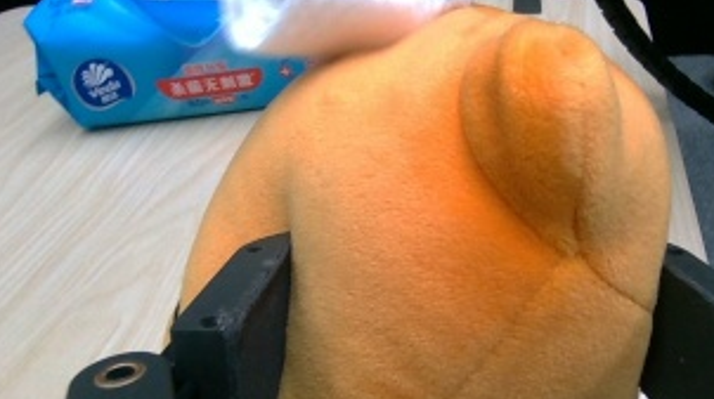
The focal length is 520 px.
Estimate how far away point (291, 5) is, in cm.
9.5
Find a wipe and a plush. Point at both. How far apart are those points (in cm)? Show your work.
Wipe: pixel (343, 12), depth ≈ 9.3 cm
Plush: pixel (455, 166), depth ≈ 7.5 cm
Difference across the image ≈ 3.6 cm
Depth difference = 9.3 − 7.5 = 1.8 cm
Total distance = √(difference across the image² + depth difference²) = √(3.6² + 1.8²) = 4.0 cm
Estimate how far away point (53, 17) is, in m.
0.28
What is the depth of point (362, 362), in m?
0.07
